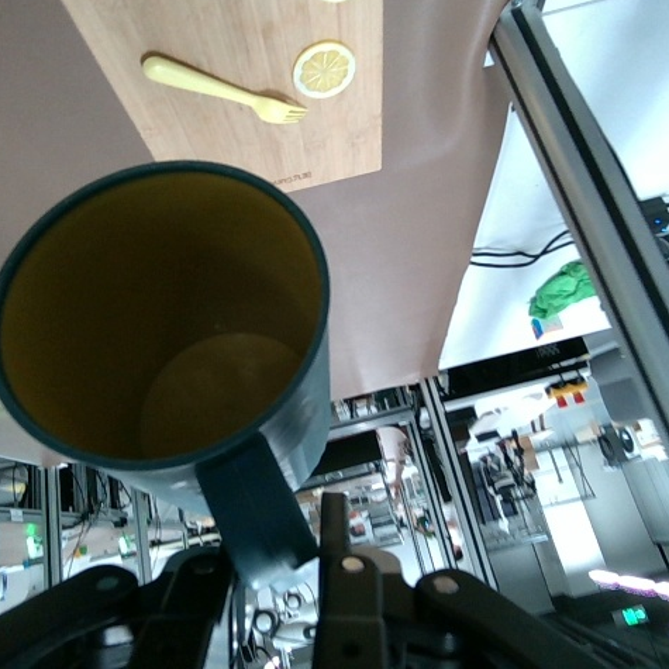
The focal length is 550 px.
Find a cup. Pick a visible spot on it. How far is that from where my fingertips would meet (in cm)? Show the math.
Where the fingertips would meet: pixel (291, 543), depth ≈ 16.4 cm
Cup: pixel (159, 317), depth ≈ 19.3 cm
Ahead = object depth - fingertip depth = 19.3 - 16.4 = 2.9 cm
Right of the fingertips ≈ -4.8 cm
Down from the fingertips ≈ -6.9 cm
Distance = √(ahead² + right² + down²) = √(2.9² + (-4.8)² + (-6.9)²) = 8.9 cm
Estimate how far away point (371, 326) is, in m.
1.150
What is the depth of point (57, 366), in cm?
14.7
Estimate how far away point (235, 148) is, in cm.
56.6
